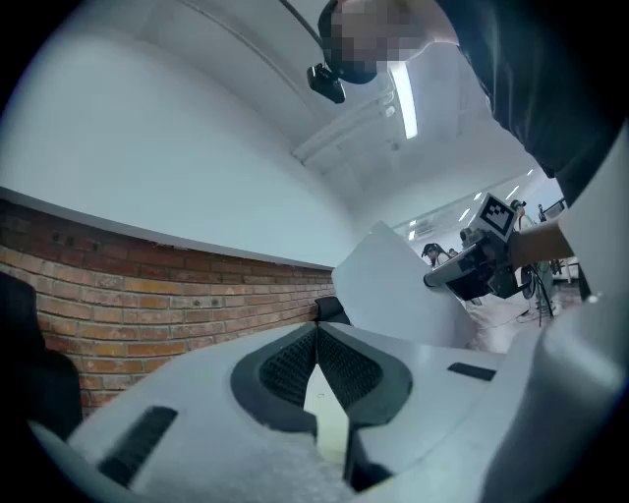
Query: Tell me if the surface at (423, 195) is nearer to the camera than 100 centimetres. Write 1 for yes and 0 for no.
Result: 0
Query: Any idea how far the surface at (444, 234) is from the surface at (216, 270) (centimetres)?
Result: 545.5 centimetres
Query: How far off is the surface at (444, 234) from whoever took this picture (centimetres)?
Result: 368.5 centimetres
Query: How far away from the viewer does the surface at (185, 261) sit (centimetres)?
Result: 53.6 centimetres
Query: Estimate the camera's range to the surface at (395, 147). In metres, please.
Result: 1.951 metres
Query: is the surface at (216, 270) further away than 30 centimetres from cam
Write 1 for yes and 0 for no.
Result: 1
